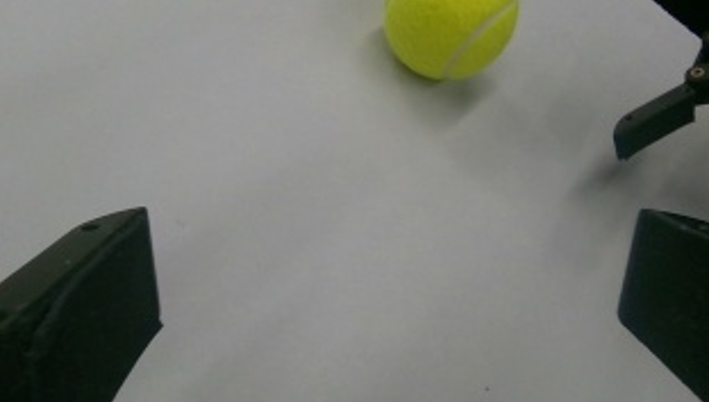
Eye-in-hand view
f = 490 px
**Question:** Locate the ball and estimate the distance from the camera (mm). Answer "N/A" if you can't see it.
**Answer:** (x=448, y=10), 225 mm

